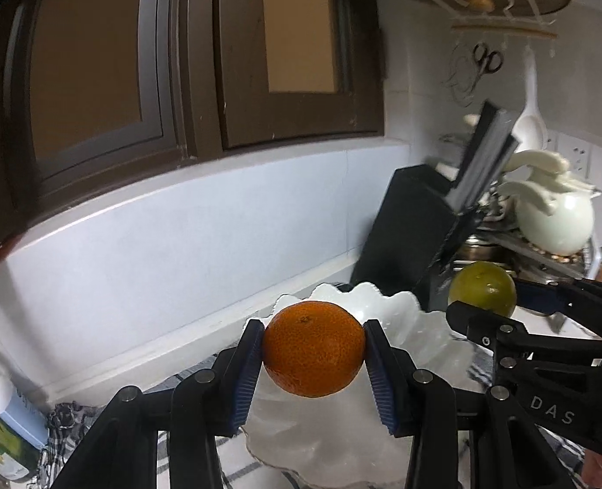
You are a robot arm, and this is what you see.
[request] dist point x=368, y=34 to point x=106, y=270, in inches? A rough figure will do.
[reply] It's about 24 in.
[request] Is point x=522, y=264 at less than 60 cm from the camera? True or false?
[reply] true
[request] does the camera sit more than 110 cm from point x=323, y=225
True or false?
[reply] false
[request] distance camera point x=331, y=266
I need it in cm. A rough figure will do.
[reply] It's about 47 cm away.
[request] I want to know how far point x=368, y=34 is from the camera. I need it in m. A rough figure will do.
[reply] It's about 0.42 m away.
